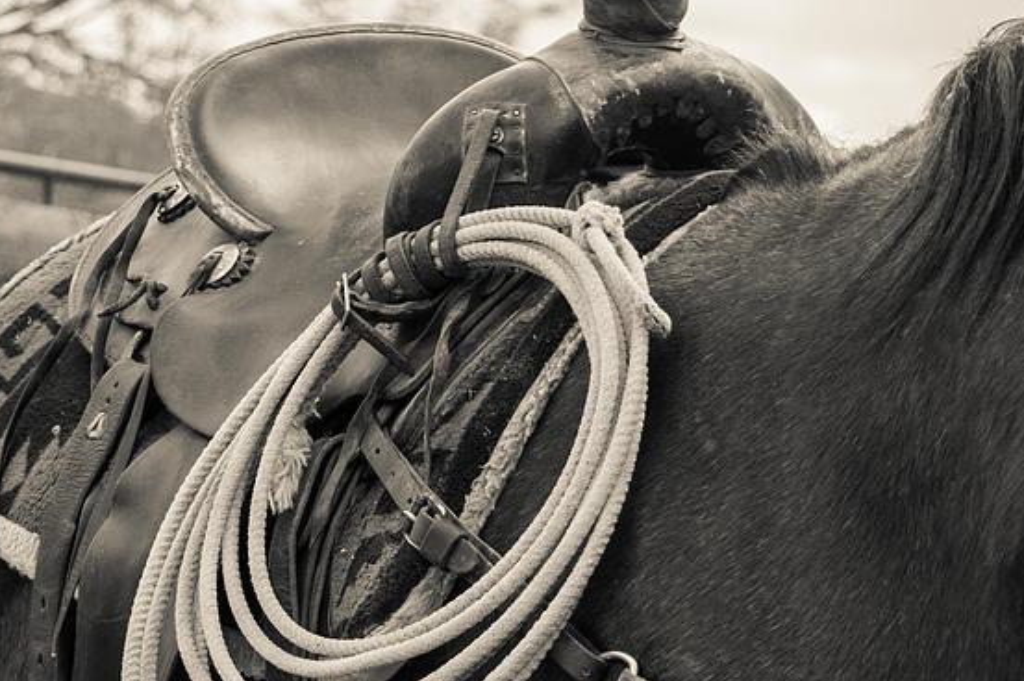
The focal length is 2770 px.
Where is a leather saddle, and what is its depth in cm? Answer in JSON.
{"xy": [274, 195], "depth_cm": 215.8}
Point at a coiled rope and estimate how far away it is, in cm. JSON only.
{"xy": [467, 619], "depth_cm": 168.2}
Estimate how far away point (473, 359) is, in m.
1.790
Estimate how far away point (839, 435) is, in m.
1.615
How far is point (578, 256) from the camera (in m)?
1.733
